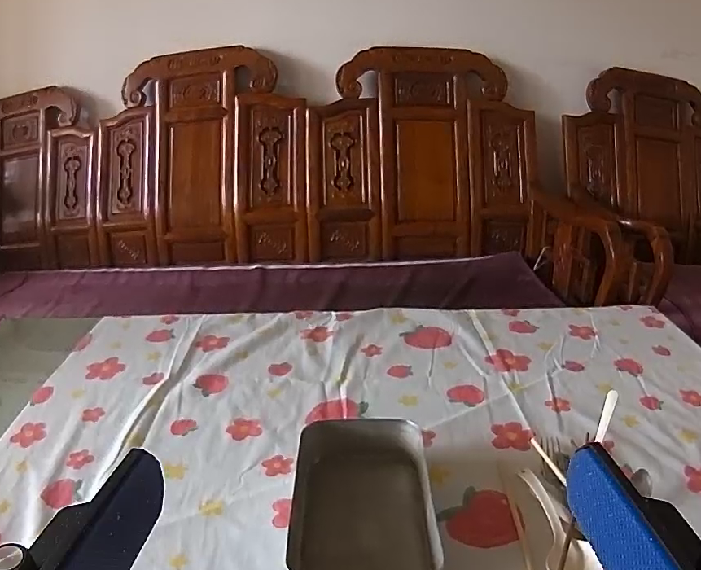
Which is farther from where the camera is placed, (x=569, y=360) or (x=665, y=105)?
(x=665, y=105)

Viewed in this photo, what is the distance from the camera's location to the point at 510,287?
1.26 meters

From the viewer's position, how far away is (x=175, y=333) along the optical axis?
32.17 inches

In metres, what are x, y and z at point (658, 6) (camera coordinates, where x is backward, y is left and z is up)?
(-1.307, -1.057, 0.989)

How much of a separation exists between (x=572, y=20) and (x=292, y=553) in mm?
1667

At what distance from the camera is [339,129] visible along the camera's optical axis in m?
1.46

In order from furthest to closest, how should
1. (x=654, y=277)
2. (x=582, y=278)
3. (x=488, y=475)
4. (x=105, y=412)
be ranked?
(x=582, y=278) > (x=654, y=277) > (x=105, y=412) > (x=488, y=475)

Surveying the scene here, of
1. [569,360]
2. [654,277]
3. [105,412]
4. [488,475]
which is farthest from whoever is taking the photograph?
[654,277]

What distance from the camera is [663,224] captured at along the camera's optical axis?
1442 mm

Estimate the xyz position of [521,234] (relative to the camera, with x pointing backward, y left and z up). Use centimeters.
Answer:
(-147.8, -52.5, 16.0)

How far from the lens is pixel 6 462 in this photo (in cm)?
48.9

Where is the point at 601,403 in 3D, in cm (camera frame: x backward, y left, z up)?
(-59.5, -33.4, -15.5)

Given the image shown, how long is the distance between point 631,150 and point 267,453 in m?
1.49

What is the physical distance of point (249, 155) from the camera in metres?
1.47

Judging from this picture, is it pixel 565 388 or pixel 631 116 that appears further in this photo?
pixel 631 116

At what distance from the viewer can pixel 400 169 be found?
1466 millimetres

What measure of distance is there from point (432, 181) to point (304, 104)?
45.4cm

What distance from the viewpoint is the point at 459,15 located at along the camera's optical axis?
138.4 centimetres

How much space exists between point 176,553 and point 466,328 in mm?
577

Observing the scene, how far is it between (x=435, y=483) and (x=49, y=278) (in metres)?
1.45

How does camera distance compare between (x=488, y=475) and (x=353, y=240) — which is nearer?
(x=488, y=475)

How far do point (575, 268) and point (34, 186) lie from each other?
1.74 metres

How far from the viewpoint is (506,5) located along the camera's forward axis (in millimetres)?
1363
